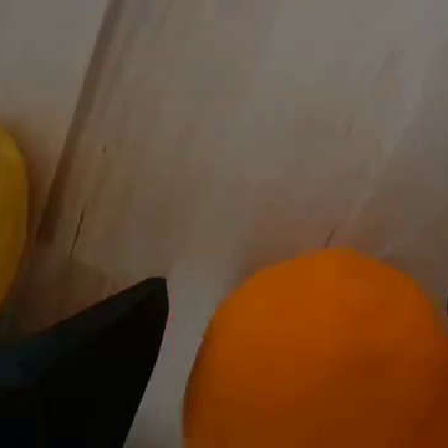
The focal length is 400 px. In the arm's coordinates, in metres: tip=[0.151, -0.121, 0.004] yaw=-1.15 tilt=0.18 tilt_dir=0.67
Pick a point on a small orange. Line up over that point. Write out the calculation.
Small orange: pixel (337, 342)
Going straight down, the gripper lands at: (315, 298)
Gap right in the image ~ 0.004 m
Gap up in the image ~ -0.003 m
Image right, in the arm's axes = (cos(yaw), sin(yaw)) = (cos(-1.15), sin(-1.15)) = (0.408, -0.913)
Image up, in the arm's axes = (-sin(yaw), cos(yaw)) = (0.913, 0.408)
Move = gap right * image right + gap up * image up = 0.004 * (0.408, -0.913) + (-0.003) * (0.913, 0.408) = (-0.001, -0.005) m
New position = tip + move = (0.151, -0.121) + (-0.001, -0.005) = (0.150, -0.126) m
Length of the move = sqrt((-0.001)**2 + (-0.005)**2) = 0.005 m
Lined up before the move (within 0.02 m)? 0.005 < 0.02, so yes
